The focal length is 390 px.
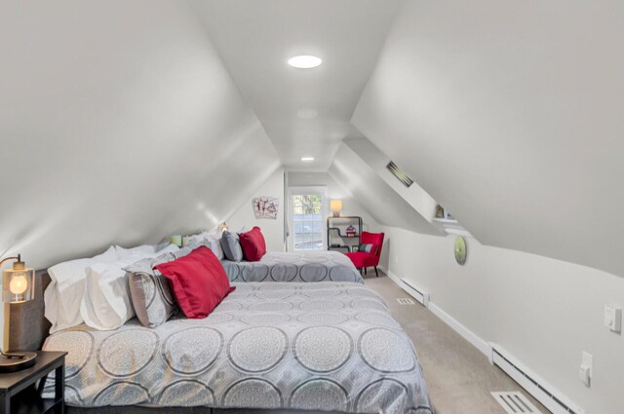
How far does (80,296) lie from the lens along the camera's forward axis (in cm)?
212

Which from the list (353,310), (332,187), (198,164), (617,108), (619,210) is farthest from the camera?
(332,187)

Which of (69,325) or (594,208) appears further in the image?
(69,325)

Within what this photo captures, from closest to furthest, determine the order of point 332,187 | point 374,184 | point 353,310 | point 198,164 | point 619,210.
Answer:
point 619,210, point 353,310, point 198,164, point 374,184, point 332,187

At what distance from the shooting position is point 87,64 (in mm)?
1296

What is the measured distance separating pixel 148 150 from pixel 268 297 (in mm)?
1368

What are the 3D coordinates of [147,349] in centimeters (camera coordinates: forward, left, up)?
(195, 83, -72)

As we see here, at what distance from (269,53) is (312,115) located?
4.53 ft

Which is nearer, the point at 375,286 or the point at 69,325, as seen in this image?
the point at 69,325

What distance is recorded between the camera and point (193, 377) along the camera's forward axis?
188cm

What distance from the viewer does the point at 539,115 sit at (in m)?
1.46

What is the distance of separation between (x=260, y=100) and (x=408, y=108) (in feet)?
3.95

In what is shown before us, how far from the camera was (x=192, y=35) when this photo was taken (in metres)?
1.78

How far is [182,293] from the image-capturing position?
236 cm

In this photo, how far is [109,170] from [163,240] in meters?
2.31

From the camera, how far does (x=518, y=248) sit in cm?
283

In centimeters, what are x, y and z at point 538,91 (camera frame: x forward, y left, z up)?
(136, -80, 41)

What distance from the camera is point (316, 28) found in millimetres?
1881

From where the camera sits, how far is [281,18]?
1779 millimetres

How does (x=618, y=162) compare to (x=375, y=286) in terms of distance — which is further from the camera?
(x=375, y=286)

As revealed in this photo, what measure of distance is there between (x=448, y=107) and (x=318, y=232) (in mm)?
6342

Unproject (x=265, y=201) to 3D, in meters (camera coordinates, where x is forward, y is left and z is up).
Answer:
(7.14, 0.86, 0.11)

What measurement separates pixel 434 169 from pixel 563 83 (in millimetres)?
1690
